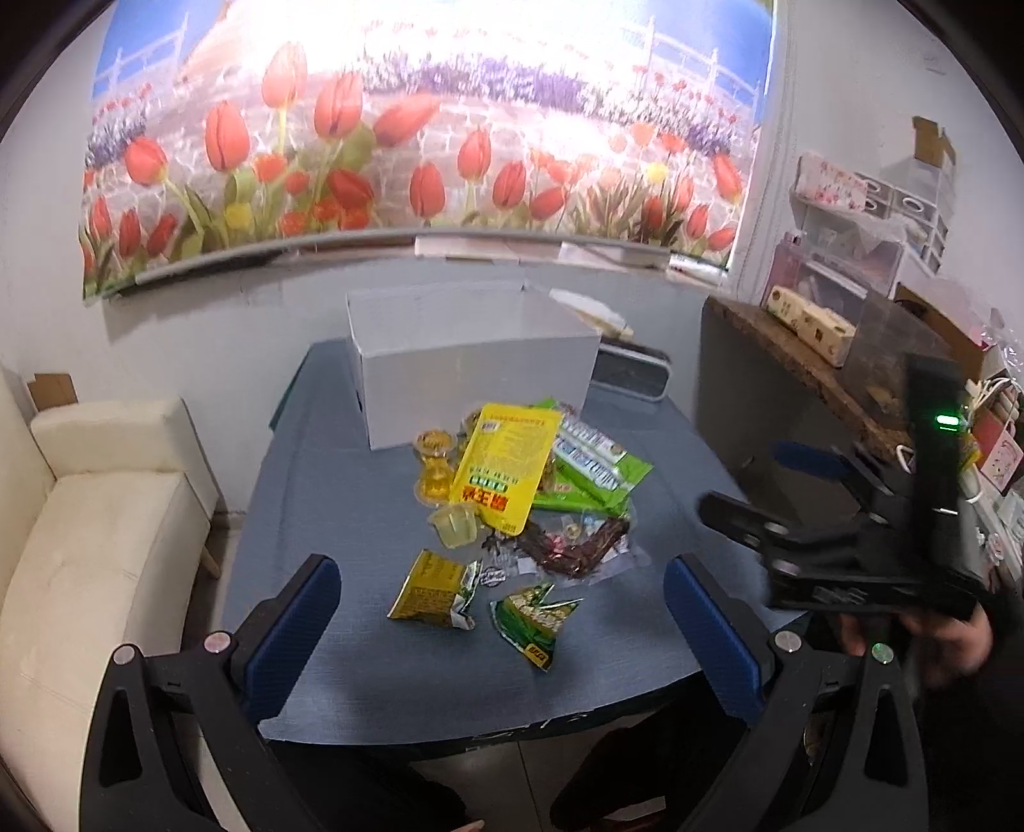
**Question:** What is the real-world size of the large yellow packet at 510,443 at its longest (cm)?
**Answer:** 12.0 centimetres

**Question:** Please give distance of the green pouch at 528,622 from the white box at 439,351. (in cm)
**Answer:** 26.3 centimetres

